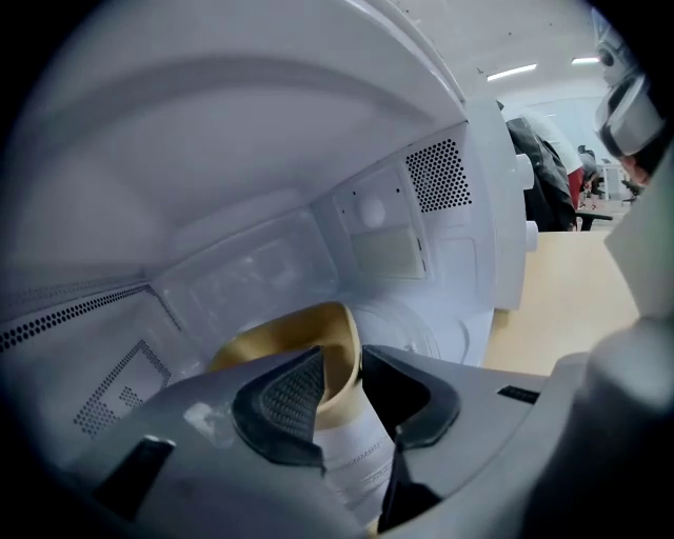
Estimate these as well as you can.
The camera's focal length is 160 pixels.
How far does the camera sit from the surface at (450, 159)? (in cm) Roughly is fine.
10 centimetres.

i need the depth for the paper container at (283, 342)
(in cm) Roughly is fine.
16 centimetres.

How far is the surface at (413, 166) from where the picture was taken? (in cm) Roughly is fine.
12 centimetres.

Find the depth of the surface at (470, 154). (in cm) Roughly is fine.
8 centimetres.

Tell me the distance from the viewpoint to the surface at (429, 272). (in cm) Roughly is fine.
16 centimetres.

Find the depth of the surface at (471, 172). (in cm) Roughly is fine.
9 centimetres.

